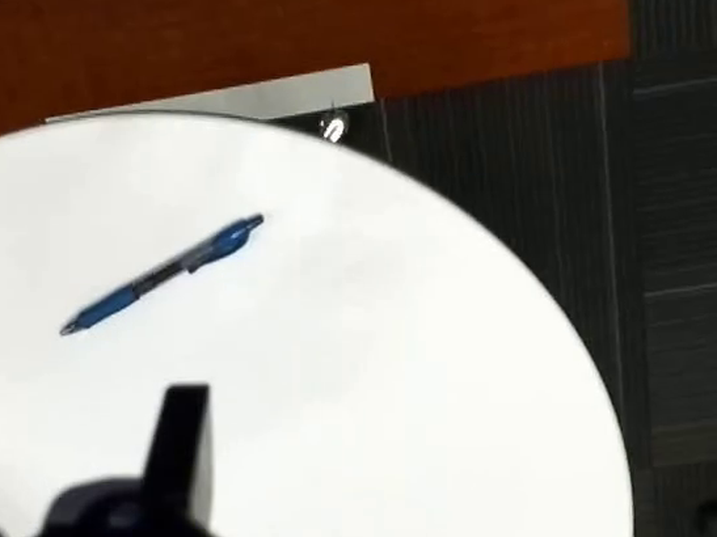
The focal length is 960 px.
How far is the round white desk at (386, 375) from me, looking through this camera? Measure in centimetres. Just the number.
61.0
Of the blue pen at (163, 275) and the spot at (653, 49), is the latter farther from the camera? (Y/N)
Y
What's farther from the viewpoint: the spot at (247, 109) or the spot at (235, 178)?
spot at (247, 109)
